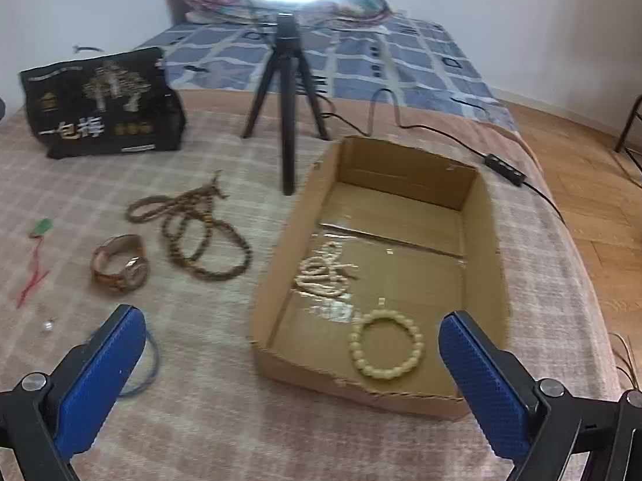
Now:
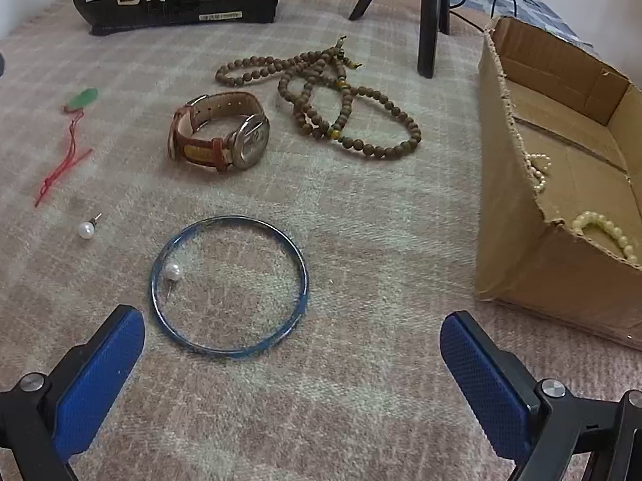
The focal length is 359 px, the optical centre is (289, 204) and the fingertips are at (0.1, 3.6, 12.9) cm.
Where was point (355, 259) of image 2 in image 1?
[187, 348]
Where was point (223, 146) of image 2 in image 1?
[117, 278]
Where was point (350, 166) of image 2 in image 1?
[196, 286]
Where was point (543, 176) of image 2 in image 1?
[349, 281]
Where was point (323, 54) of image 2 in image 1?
[199, 190]
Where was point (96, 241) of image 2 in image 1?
[53, 332]
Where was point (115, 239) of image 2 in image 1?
[63, 332]
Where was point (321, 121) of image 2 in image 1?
[183, 254]
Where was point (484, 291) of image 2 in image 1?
[259, 372]
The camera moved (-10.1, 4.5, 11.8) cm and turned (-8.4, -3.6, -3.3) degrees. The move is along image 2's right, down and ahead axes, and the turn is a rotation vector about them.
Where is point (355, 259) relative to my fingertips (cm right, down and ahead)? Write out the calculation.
Same point in image 1: (187, 348)
Lens distortion: too large to triangulate
Estimated depth ≈ 16.4 cm
Right of the camera = (x - centre x) · depth / focal length = (355 - 289) · 16.4 / 359 = 3.0 cm
Down from the camera = (y - centre y) · depth / focal length = (259 - 204) · 16.4 / 359 = 2.5 cm
Offset = (right, down, depth) - fingertips = (3.0, 2.5, 16.4) - (0.1, 3.6, 12.9) = (2.9, -1.1, 3.5) cm
If I closed now, would that point be between the fingertips? no
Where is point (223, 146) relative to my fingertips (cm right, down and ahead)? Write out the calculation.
Same point in image 1: (117, 278)
Lens distortion: too large to triangulate
Estimated depth ≈ 18.6 cm
Right of the camera = (x - centre x) · depth / focal length = (223 - 289) · 18.6 / 359 = -3.4 cm
Down from the camera = (y - centre y) · depth / focal length = (146 - 204) · 18.6 / 359 = -3.0 cm
Offset = (right, down, depth) - fingertips = (-3.4, -3.0, 18.6) - (0.1, 3.6, 12.9) = (-3.5, -6.6, 5.7) cm
If I closed now, would that point be between the fingertips? no
